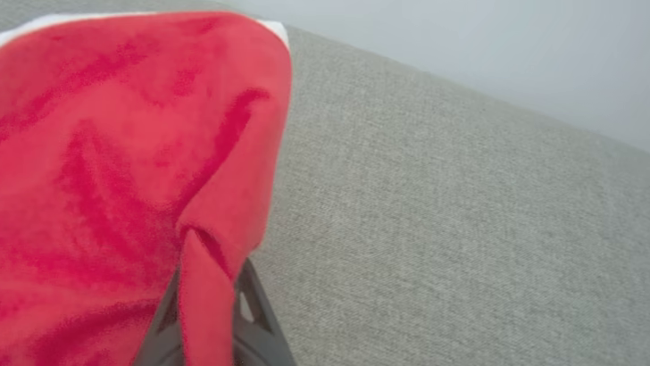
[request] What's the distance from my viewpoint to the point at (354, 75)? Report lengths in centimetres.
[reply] Looks like 27.2cm.
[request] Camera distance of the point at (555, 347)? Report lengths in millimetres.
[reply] Maybe 180mm.
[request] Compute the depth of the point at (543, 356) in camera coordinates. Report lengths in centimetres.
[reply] Roughly 17.5cm from the viewpoint.
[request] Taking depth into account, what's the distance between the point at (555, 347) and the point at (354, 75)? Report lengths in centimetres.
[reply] They're about 17.1cm apart.
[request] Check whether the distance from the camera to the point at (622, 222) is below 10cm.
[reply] No
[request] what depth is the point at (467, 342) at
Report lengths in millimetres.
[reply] Somewhere near 168mm.
